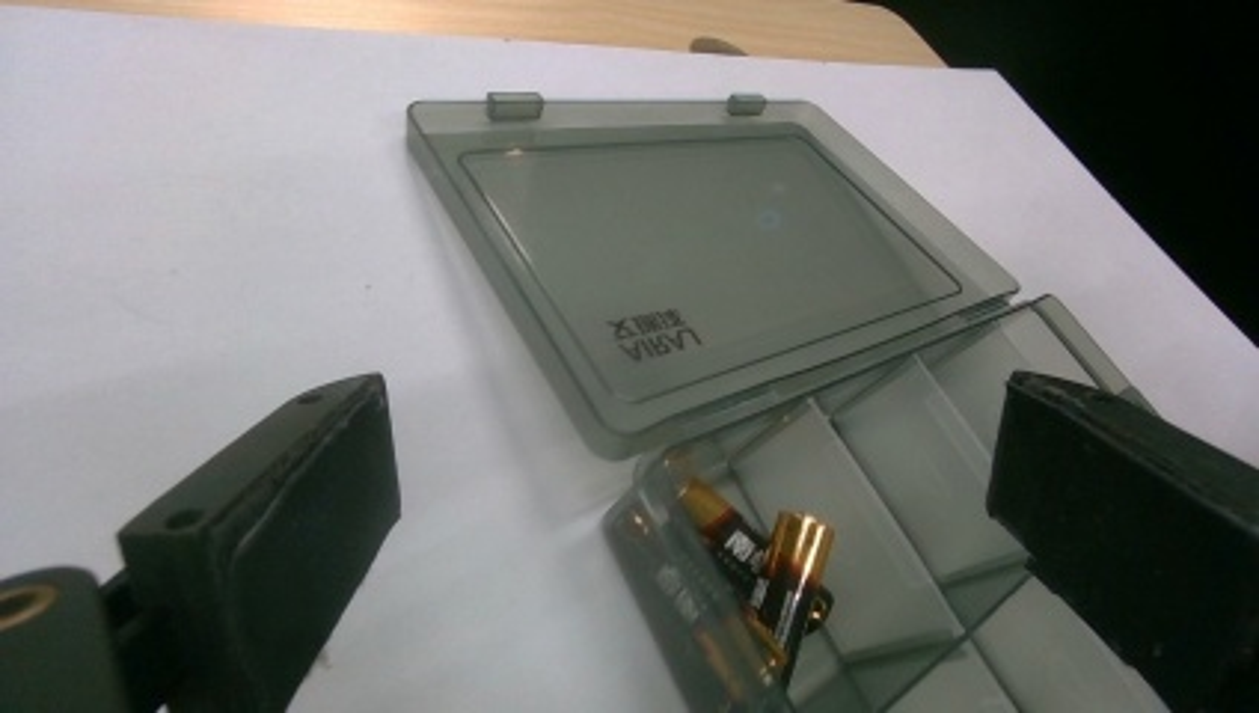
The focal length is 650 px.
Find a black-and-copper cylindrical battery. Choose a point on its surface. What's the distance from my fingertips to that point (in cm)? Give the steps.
Where the fingertips would meet: at (684, 399), depth: about 11.4 cm
Black-and-copper cylindrical battery: at (803, 539), depth: about 14.9 cm
Ahead = object depth - fingertip depth = 14.9 - 11.4 = 3.5 cm
Right of the fingertips: about 3.0 cm
Down from the fingertips: about 3.5 cm
Straight-line distance = sqrt(ahead^2 + right^2 + down^2) = sqrt(3.5^2 + 3.0^2 + 3.5^2) = 5.8 cm
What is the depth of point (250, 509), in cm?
6.0
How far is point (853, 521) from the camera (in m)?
0.158
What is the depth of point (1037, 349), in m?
0.244
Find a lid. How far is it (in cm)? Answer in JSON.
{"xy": [711, 251], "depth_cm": 24.0}
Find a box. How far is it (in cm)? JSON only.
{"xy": [779, 334], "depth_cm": 23.2}
